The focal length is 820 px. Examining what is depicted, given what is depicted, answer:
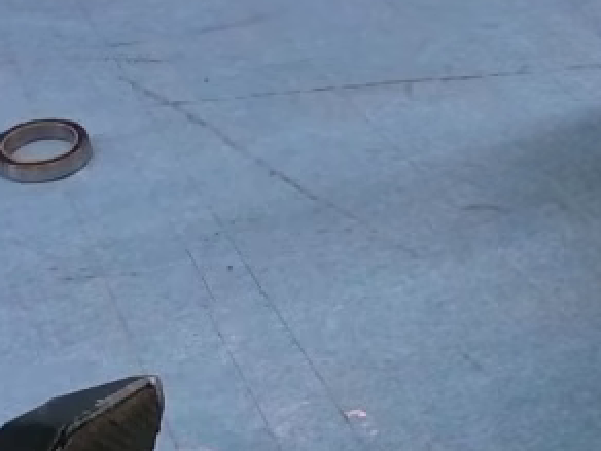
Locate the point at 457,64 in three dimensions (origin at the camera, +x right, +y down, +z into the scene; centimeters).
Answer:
(4.3, -4.3, 22.6)

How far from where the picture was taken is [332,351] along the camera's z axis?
138 millimetres

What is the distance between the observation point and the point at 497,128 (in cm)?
19.9

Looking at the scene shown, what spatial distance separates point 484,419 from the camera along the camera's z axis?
125mm

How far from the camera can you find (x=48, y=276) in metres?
0.156

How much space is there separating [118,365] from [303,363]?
3.1cm

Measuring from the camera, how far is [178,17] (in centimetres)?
24.8

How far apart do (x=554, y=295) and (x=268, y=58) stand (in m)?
0.113

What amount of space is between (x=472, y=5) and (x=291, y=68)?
72 mm

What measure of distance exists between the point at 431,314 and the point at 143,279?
0.054 m

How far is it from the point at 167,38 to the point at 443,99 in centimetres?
8.1

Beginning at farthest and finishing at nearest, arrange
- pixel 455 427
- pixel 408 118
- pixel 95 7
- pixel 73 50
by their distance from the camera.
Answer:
pixel 95 7 > pixel 73 50 > pixel 408 118 > pixel 455 427

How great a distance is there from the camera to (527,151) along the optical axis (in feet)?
0.624

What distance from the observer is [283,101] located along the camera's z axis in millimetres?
208

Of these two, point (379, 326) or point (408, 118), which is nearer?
point (379, 326)

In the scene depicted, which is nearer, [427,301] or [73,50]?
[427,301]

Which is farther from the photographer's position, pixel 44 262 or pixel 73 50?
pixel 73 50

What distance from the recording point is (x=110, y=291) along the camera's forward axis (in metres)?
0.152

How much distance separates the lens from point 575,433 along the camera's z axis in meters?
0.122

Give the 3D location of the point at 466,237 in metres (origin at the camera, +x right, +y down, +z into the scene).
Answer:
(0.034, 0.003, 0.164)

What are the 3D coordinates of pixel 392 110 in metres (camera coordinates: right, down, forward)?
(0.023, -0.028, 0.206)

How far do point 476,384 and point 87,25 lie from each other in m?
0.165

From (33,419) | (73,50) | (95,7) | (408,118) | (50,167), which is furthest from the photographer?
(95,7)
